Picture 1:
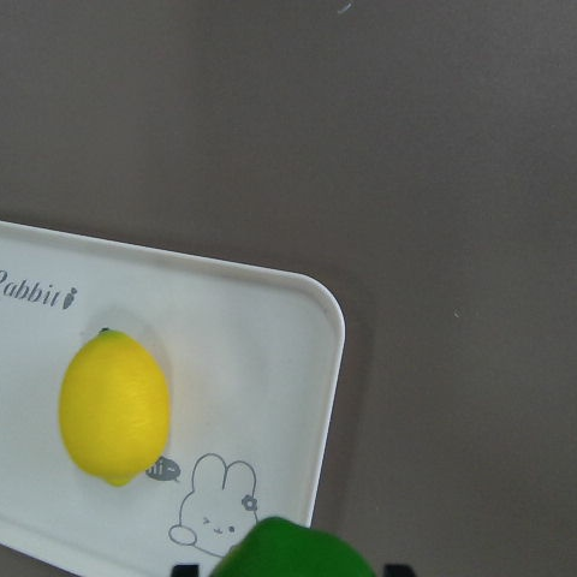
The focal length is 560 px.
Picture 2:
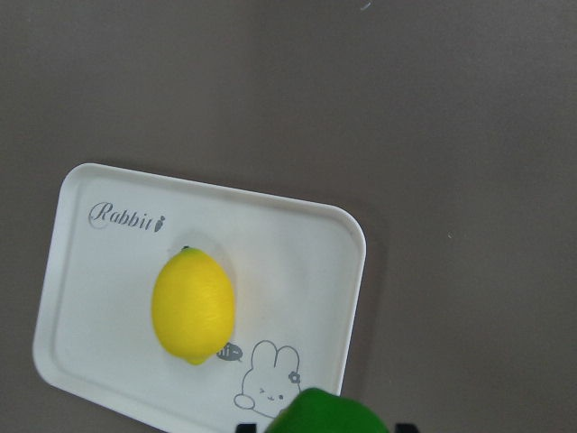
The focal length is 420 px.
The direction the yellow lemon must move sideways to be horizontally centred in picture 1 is right.
